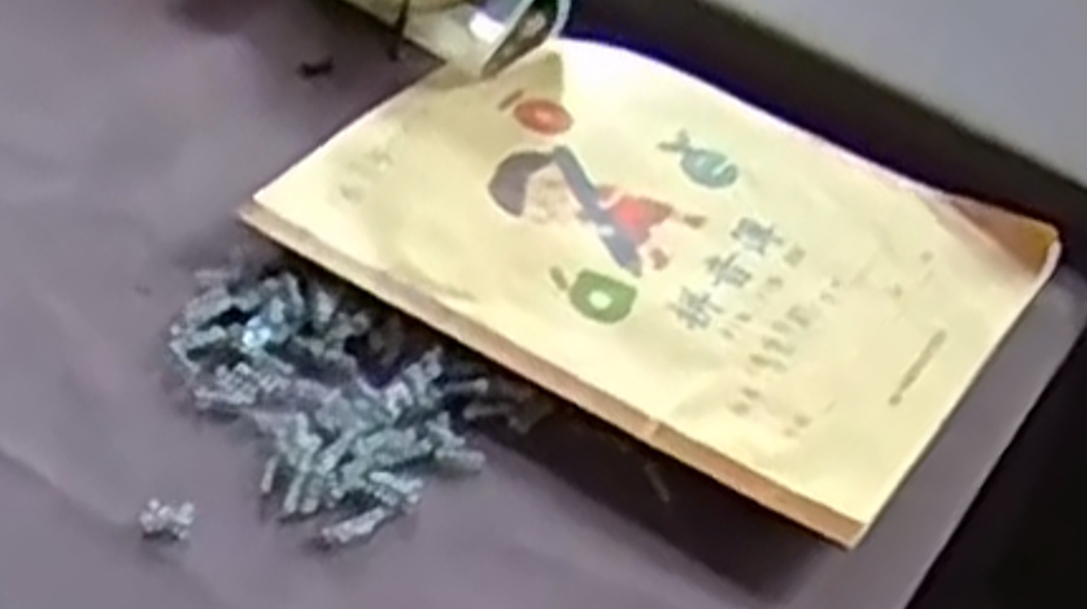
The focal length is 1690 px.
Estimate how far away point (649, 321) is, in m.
0.502
